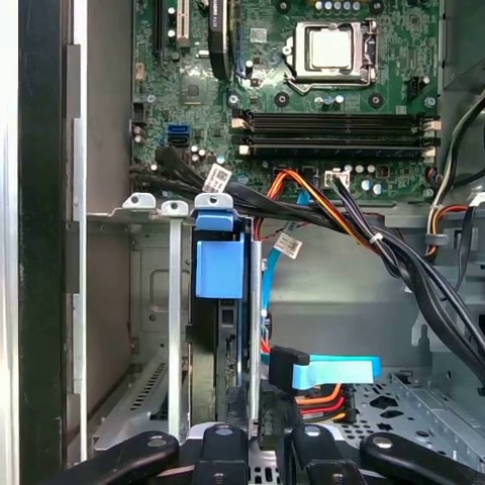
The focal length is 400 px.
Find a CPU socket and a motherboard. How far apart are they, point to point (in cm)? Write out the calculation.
CPU socket: at (327, 55), depth ≈ 31.5 cm
Motherboard: at (318, 88), depth ≈ 31.8 cm
Offset in the image plane ≈ 2.6 cm
Depth offset = 31.8 - 31.5 = 0.3 cm
Total distance = sqrt(offset in the image plane^2 + depth offset^2) = sqrt(2.6^2 + 0.3^2) = 2.6 cm
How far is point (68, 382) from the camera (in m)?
0.174
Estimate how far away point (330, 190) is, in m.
0.322
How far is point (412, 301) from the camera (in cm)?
34.1
